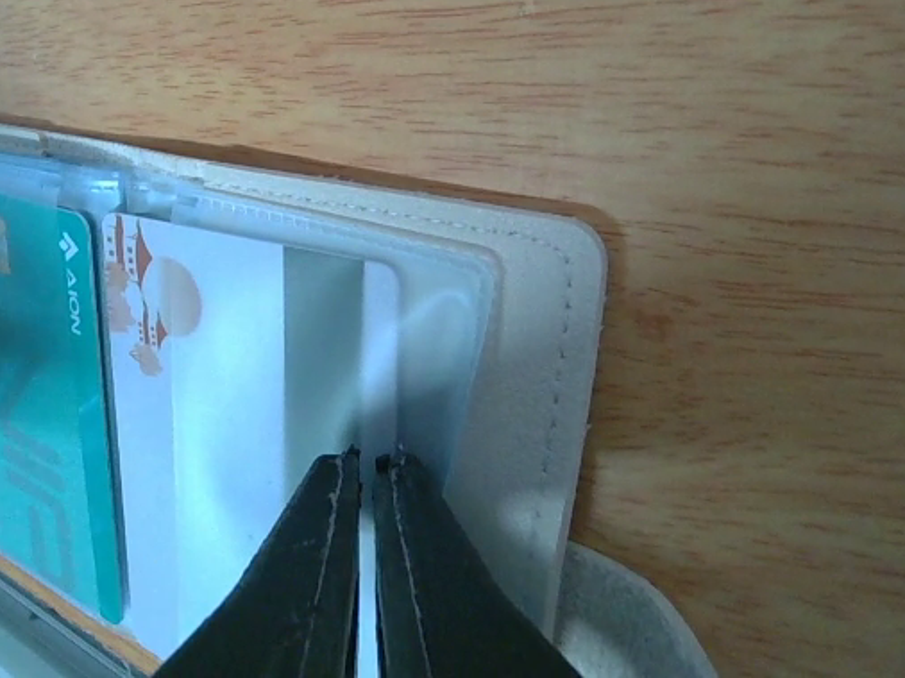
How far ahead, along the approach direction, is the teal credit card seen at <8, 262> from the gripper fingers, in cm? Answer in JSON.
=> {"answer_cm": 4.1}
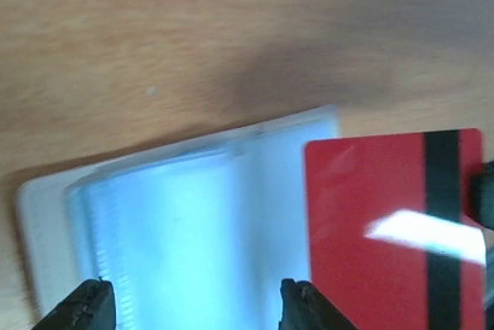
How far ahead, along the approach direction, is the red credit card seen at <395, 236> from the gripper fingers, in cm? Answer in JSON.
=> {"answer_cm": 4.6}
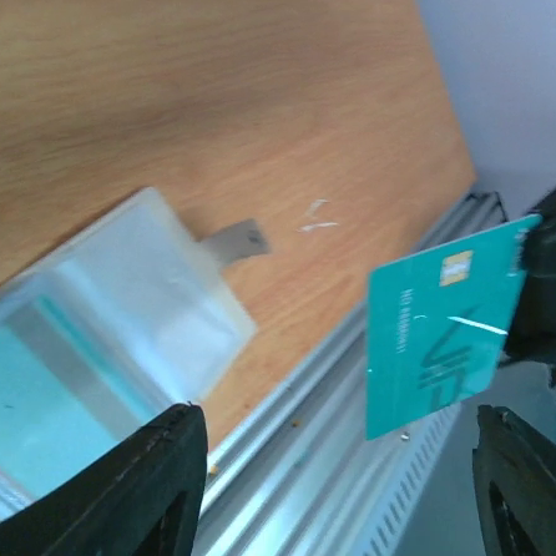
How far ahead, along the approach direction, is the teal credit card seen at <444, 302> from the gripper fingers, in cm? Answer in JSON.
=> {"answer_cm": 4.9}
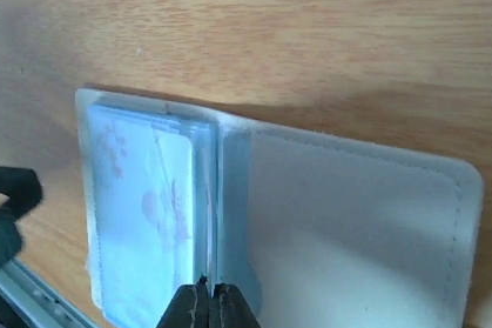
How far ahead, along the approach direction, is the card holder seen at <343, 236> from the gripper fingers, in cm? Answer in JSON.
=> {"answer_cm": 2.1}
